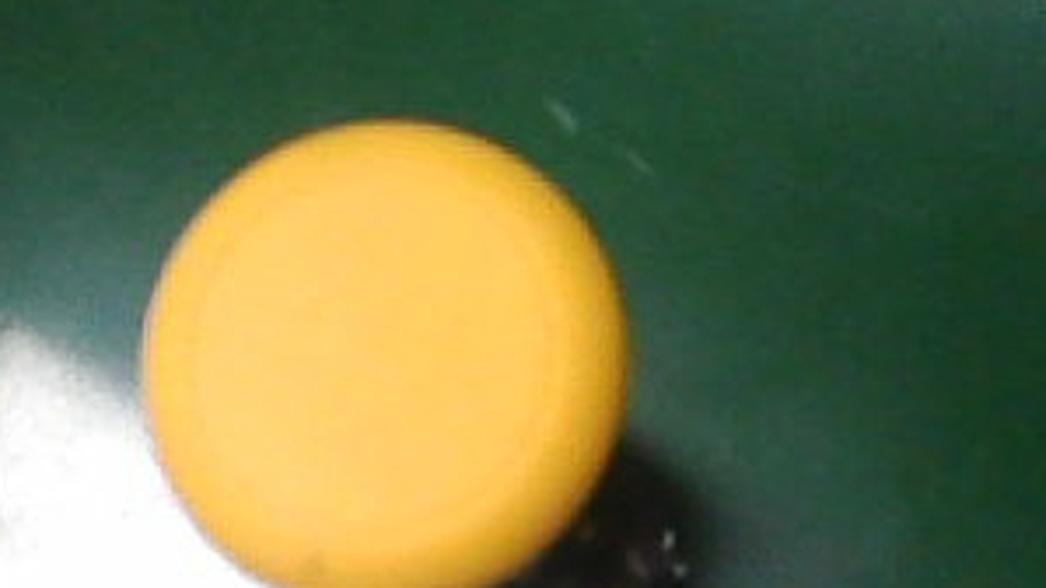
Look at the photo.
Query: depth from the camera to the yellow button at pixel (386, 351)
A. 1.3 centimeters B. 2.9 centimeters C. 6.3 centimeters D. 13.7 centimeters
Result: D
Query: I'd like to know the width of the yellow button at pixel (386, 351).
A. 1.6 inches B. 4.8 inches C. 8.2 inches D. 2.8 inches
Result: A
